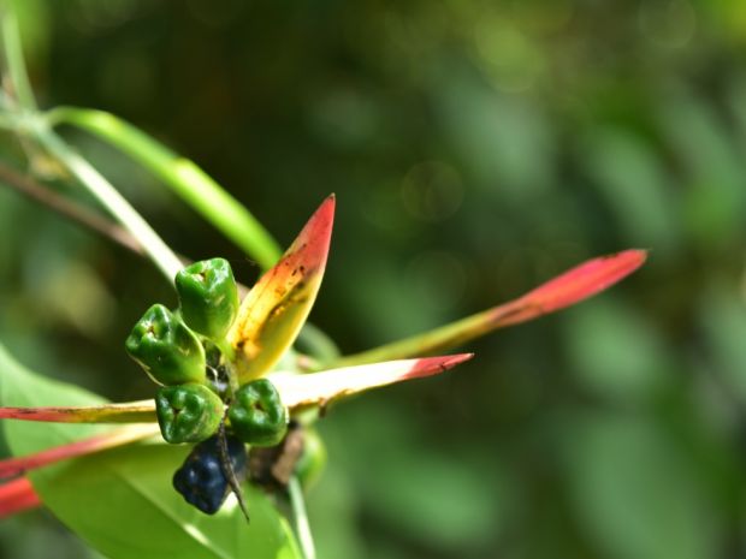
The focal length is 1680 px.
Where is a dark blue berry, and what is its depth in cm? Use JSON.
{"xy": [208, 474], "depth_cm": 20.3}
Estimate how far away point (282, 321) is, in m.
0.21
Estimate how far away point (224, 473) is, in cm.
20.3
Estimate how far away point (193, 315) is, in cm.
19.9
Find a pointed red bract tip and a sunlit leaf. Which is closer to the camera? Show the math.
Pointed red bract tip: pixel (570, 286), depth ≈ 22.9 cm
Sunlit leaf: pixel (282, 297), depth ≈ 20.4 cm
Comparison: 20.4 < 22.9
Closer to the camera: sunlit leaf
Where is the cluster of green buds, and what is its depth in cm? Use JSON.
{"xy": [202, 364], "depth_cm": 20.1}
